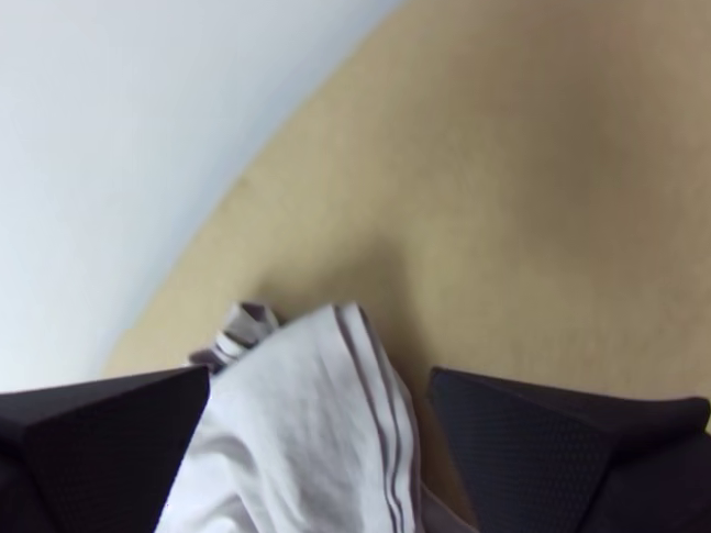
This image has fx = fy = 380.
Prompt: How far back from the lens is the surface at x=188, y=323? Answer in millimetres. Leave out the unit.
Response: 310

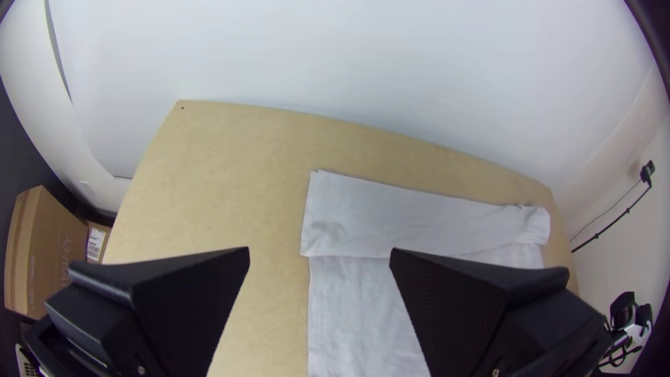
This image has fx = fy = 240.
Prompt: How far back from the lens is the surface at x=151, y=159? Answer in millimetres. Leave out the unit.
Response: 332

